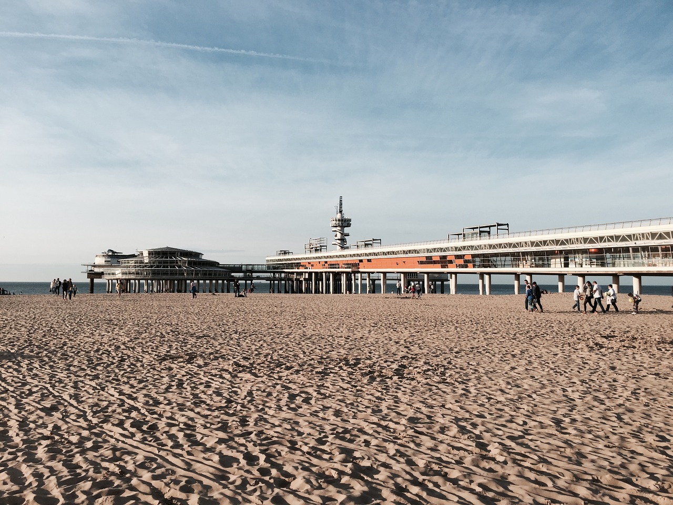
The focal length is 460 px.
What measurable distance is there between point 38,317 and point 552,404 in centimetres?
2151

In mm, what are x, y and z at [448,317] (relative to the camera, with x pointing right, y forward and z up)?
(5165, 21109, -3012)

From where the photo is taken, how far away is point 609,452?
17.6 ft

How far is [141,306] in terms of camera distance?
1115 inches

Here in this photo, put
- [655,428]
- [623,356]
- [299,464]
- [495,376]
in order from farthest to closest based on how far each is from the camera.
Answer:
[623,356]
[495,376]
[655,428]
[299,464]

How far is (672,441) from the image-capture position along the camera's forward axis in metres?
5.68

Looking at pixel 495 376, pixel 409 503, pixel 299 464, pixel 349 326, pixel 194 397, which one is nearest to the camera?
pixel 409 503

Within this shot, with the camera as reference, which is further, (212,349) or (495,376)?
(212,349)

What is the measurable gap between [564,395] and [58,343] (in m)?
12.7

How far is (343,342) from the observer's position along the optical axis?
13305 millimetres

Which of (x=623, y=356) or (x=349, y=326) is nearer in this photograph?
(x=623, y=356)

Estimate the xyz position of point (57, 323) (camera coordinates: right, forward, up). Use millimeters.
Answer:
(-10973, 18016, -2798)

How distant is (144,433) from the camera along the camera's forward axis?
590 centimetres

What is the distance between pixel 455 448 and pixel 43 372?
822 centimetres

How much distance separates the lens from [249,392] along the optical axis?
794cm

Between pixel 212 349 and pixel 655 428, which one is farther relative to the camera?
pixel 212 349

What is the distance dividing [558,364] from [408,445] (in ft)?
20.3

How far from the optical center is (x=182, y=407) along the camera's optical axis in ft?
23.0

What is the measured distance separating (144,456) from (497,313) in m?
20.8

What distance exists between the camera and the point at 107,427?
610 centimetres

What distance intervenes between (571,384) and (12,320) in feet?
68.5

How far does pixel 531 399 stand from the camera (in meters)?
7.51

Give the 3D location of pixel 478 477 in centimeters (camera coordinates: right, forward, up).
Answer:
(145, 471, -231)
